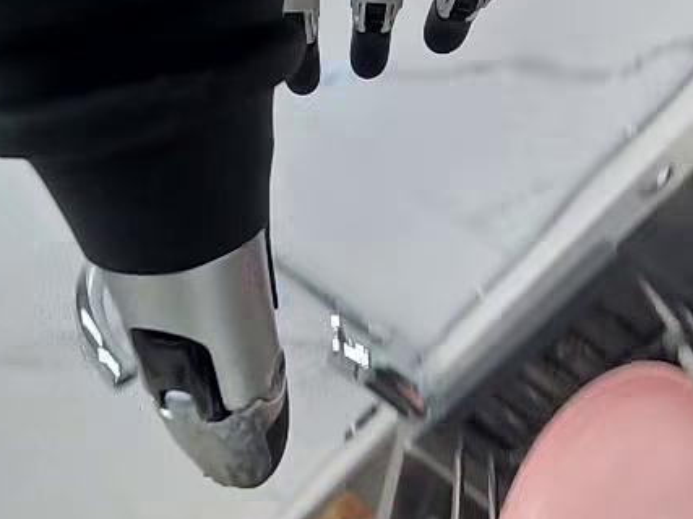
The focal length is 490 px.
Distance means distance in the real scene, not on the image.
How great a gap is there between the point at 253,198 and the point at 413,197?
485 millimetres

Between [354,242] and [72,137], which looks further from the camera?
[354,242]

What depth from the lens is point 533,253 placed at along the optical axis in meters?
0.529

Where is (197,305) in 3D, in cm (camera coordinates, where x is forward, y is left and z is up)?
(6.4, 2.0, -0.6)

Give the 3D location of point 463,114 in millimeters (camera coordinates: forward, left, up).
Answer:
(504, -115, 146)

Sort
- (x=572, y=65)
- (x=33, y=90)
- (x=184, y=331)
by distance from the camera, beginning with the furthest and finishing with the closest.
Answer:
(x=572, y=65) > (x=184, y=331) > (x=33, y=90)

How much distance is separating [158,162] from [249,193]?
0.014 m

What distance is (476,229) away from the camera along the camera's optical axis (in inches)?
21.45

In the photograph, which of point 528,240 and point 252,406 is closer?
point 252,406

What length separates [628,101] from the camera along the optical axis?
19.77 inches

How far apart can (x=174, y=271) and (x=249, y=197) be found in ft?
0.044

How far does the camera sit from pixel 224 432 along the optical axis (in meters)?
0.078

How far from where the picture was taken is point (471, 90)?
49.4 centimetres

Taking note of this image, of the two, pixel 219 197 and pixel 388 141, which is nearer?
pixel 219 197

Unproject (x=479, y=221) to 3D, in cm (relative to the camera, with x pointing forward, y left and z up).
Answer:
(54.1, -13.9, 4.1)

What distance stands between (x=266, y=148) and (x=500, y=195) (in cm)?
50.4

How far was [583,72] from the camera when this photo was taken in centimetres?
48.8

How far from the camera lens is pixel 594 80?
1.613 feet

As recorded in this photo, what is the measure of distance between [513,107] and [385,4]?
37.3 cm

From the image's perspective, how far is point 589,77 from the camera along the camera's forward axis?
0.491m

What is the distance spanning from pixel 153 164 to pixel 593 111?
54.0 cm

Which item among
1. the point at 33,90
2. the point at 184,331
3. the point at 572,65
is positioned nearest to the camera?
the point at 33,90

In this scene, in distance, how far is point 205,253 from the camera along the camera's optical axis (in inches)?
2.37
